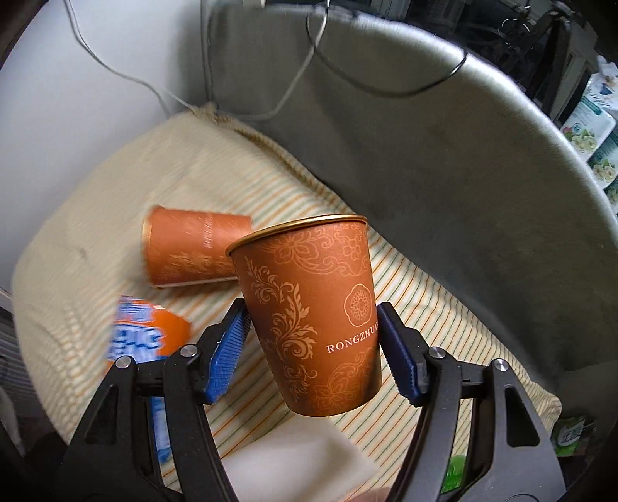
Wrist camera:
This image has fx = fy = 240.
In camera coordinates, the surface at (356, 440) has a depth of 15 centimetres.
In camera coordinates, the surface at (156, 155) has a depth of 27 centimetres.
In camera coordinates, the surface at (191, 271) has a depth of 16 centimetres.
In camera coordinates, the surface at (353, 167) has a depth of 27 centimetres.
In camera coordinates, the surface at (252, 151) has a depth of 30 centimetres.
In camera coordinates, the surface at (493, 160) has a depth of 16 centimetres.
